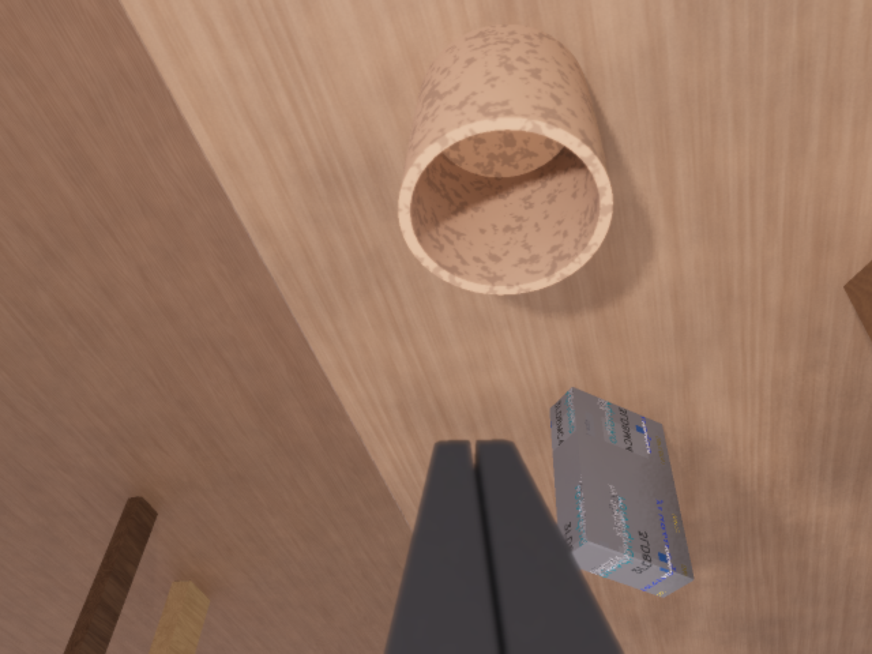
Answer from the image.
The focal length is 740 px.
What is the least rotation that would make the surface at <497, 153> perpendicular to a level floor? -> 90 degrees
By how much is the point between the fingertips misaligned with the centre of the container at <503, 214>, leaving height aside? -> 45 millimetres
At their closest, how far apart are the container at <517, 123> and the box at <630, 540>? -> 124 millimetres
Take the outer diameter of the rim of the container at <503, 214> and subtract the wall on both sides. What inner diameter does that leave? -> 57 millimetres
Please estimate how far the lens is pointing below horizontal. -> 46 degrees
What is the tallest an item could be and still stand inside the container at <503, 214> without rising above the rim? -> 64 millimetres
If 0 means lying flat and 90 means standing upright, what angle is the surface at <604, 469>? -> 90 degrees
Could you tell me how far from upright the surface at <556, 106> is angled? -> 0 degrees
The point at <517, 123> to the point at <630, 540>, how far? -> 200 millimetres
